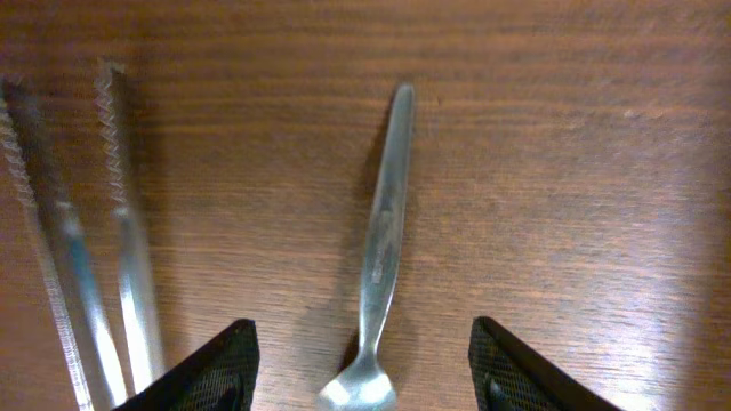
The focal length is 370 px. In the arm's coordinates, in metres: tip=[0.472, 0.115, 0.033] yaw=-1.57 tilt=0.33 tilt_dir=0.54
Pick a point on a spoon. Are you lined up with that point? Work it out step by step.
Spoon: at (359, 389)
Spot straight below the gripper: (382, 282)
Error right in the image ≈ -0.007 m
Error up in the image ≈ -0.042 m
Image right, in the arm's axes = (cos(yaw), sin(yaw)) = (cos(-1.57), sin(-1.57)) = (0.001, -1.000)
Image up, in the arm's axes = (-sin(yaw), cos(yaw)) = (1.000, 0.001)
Move = error right × image right + error up × image up = -0.007 × (0.001, -1.000) + (-0.042) × (1.000, 0.001) = (-0.042, 0.007) m
Goal = tip + move = (0.472, 0.115) + (-0.042, 0.007) = (0.430, 0.122) m
Length of the move = √((-0.042)² + 0.007²) = 0.043 m
Lined up (within 0.02 m)? 0.043 ≥ 0.02, so no
